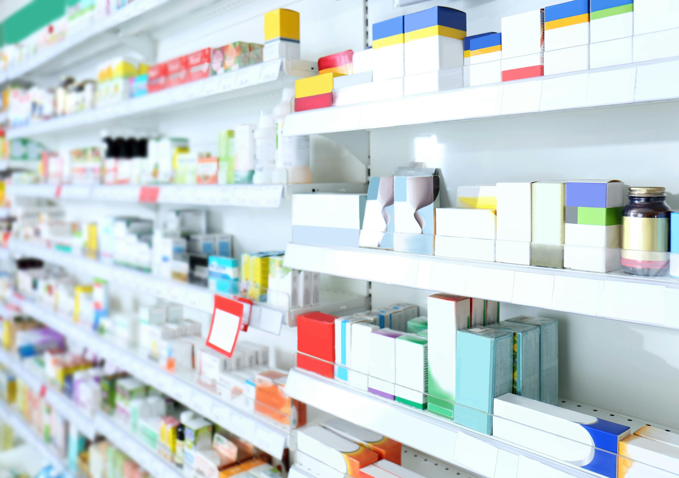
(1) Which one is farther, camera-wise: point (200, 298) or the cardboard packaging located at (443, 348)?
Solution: Point (200, 298).
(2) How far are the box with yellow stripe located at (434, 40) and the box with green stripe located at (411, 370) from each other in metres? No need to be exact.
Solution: Around 0.45 metres.
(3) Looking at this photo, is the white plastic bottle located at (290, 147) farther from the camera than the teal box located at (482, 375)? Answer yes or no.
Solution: Yes.
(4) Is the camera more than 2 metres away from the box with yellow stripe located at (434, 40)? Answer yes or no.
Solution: No.
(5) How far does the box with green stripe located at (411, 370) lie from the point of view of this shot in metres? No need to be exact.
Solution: Around 1.07 metres.
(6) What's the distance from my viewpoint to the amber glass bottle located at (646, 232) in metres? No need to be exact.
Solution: Around 0.86 metres.
